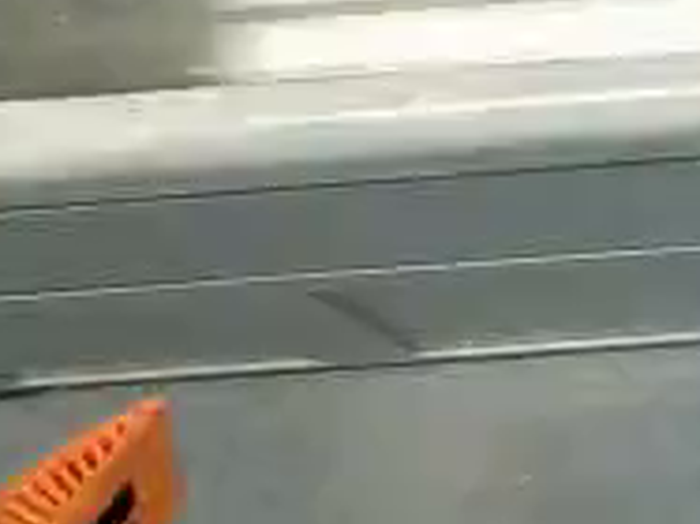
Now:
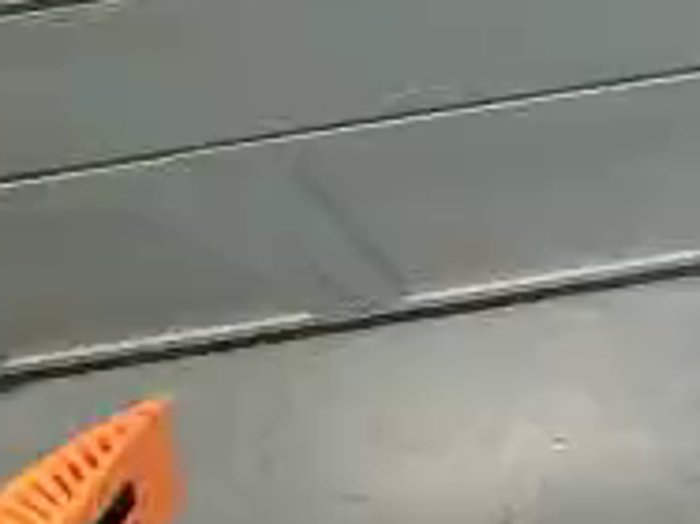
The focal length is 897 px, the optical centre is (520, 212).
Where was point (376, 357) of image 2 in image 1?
[387, 396]
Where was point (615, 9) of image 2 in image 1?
[657, 210]
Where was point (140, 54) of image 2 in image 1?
[157, 231]
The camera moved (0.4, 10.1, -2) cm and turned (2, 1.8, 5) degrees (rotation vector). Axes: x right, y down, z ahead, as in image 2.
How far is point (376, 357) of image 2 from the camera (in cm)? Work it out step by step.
In image 1: (387, 396)
Lens distortion: small
Without the rotation = (387, 396) rotated by (-2, -1.8, -5) degrees = (375, 442)
Shift in y = 442 - 357 = 85 px
Pixels from centre = 442 - 212 = 230 px
Depth = (focal length * move down - pixels from centre * move ahead) / shift = (897 * 10.1 - 230 * (-2)) / 85 = (9059.7 - (-460)) / 85 = 9519.7 / 85 = 112.0 cm
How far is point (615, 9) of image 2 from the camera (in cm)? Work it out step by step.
In image 1: (657, 210)
Lens distortion: small
Without the rotation = (657, 210) rotated by (-2, -1.8, -5) degrees = (629, 231)
Shift in y = 231 - 9 = 222 px
Pixels from centre = 231 - 212 = 19 px
Depth = (focal length * move down - pixels from centre * move ahead) / shift = (897 * 10.1 - 19 * (-2)) / 222 = (9059.7 - (-38)) / 222 = 9097.7 / 222 = 41.0 cm
